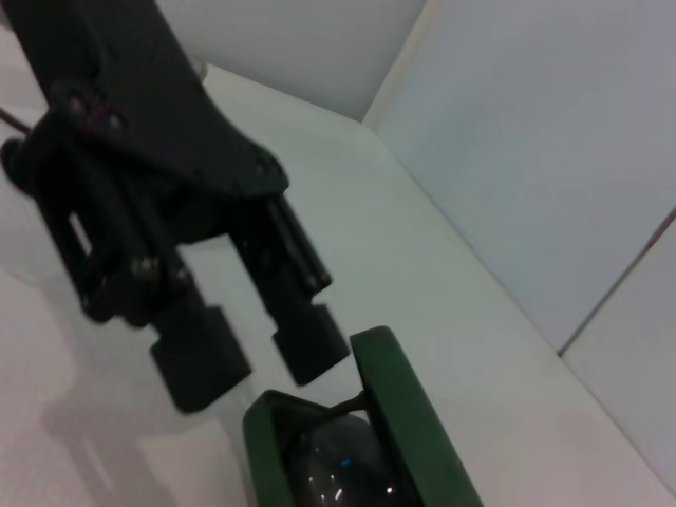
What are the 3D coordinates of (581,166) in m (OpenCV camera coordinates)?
(0.184, -0.070, 0.503)

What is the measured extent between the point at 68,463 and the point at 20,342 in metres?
0.058

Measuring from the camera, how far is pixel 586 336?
1.575ft

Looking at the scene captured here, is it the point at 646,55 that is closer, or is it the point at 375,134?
the point at 646,55

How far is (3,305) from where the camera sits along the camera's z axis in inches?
10.31

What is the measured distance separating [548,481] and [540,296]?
19.4 centimetres

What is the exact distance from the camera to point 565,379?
18.54 inches

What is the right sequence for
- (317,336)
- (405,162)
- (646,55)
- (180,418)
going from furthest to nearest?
(405,162)
(646,55)
(180,418)
(317,336)

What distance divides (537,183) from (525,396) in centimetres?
19.7

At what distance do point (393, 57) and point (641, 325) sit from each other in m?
0.411

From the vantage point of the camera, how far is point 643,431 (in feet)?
1.425

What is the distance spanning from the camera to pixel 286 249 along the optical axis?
0.212 meters

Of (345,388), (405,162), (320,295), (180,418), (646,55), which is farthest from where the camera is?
(405,162)

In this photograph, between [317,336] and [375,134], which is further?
[375,134]

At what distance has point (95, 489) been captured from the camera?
8.56 inches

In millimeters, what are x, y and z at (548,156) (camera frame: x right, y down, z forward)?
(168, -82, 530)

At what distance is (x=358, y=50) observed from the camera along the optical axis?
0.699 metres

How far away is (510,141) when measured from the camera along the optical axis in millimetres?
566

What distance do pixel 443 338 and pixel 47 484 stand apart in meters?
0.272

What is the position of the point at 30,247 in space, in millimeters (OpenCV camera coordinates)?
(-145, -4, 298)

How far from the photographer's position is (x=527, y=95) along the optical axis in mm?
558

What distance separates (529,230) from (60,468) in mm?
415

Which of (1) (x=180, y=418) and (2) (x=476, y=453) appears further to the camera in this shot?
(2) (x=476, y=453)
